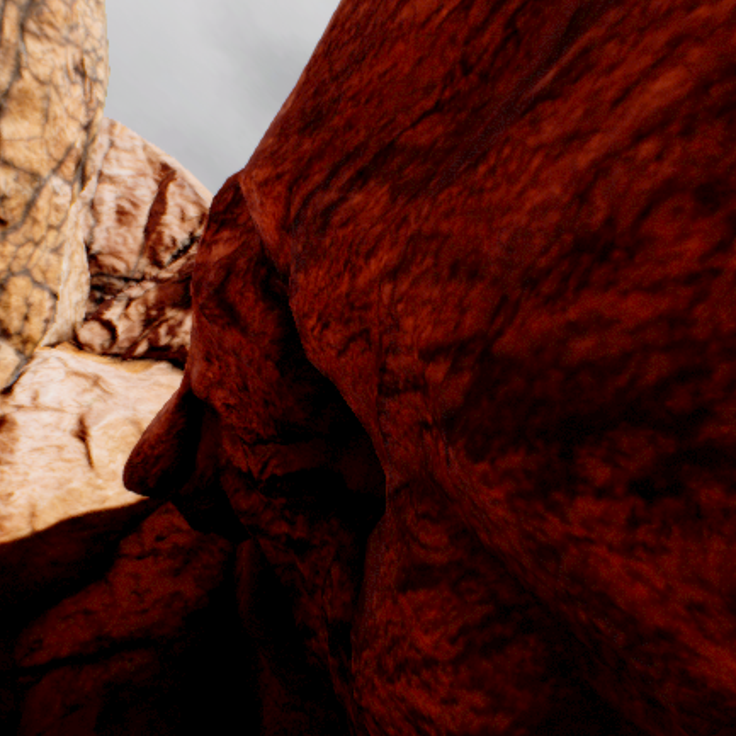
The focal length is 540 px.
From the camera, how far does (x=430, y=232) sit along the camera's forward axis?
8.00 ft

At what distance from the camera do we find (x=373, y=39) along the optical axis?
3344 millimetres

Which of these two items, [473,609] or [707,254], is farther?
[473,609]

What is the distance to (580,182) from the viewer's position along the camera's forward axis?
1.74 meters

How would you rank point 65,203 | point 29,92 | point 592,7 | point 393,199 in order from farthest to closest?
point 65,203 → point 29,92 → point 393,199 → point 592,7

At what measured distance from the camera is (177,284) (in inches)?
1042

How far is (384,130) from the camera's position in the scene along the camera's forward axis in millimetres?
3148

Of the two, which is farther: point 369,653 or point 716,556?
point 369,653

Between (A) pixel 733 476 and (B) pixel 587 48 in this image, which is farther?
(B) pixel 587 48

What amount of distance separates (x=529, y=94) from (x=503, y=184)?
0.44m

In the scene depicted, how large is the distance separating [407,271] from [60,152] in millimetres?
21708

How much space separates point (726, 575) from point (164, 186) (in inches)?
1622

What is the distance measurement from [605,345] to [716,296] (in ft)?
0.96

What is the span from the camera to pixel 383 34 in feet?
10.7

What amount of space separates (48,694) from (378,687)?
16.0 meters

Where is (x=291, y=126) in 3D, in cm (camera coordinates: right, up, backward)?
(-54, 168, -376)

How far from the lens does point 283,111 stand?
13.6 ft

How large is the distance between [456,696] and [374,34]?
3.64 m

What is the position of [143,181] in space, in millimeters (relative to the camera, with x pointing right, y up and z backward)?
(-16070, 13357, -38082)

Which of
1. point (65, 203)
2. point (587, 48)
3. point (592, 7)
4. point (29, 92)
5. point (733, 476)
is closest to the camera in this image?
point (733, 476)

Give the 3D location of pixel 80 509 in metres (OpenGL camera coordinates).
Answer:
(-9.73, -4.75, -18.06)

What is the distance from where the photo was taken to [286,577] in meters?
8.17

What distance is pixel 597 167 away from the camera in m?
1.69
